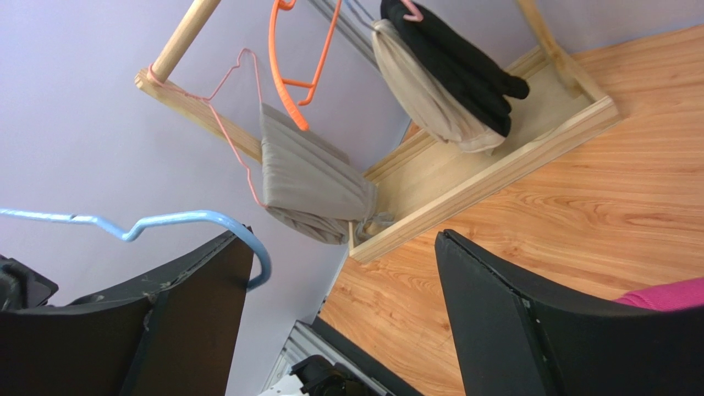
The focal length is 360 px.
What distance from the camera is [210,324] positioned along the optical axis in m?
0.103

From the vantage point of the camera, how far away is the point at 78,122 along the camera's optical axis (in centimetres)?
63.9

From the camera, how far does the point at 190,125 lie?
0.745m

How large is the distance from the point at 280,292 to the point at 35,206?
0.522 meters

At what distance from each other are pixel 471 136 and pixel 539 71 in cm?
27.0

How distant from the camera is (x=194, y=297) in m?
0.093

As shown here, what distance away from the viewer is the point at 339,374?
22.96 inches

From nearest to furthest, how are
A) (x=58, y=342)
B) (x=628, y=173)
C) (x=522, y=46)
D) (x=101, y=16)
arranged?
(x=58, y=342), (x=628, y=173), (x=101, y=16), (x=522, y=46)

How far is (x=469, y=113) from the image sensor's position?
0.578m

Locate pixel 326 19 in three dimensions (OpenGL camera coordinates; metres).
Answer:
(-0.052, 0.457, -0.910)

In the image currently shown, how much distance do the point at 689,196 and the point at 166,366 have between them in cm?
61.4

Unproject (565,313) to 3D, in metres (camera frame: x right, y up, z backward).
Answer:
(0.038, -0.020, -0.061)

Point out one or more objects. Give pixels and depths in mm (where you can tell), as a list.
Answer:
- hanger (198, 218)
- grey cloth (310, 177): 712 mm

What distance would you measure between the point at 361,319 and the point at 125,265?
0.495 m

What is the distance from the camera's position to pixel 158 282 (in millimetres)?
88

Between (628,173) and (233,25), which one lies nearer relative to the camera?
(628,173)

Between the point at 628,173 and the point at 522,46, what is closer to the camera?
the point at 628,173

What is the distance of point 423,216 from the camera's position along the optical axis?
0.722 metres
